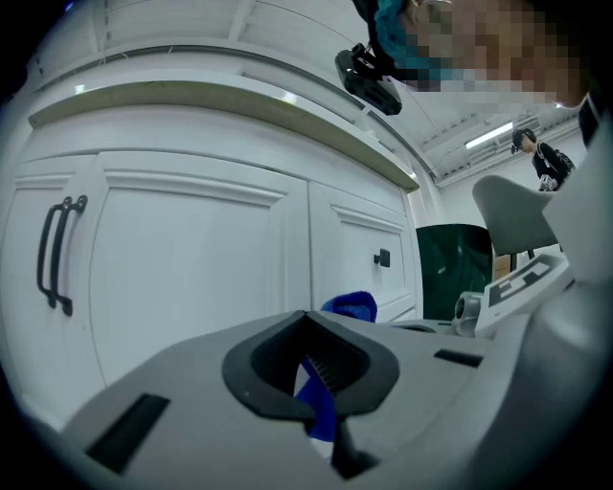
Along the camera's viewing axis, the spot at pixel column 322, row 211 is 8 in out.
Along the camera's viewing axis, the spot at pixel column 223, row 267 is 5 in out.
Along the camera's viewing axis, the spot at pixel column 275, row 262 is 6 in out.
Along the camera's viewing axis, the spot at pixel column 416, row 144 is 90 in out.
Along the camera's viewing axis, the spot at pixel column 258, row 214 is 6 in out.
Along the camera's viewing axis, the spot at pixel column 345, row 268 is 8 in out.
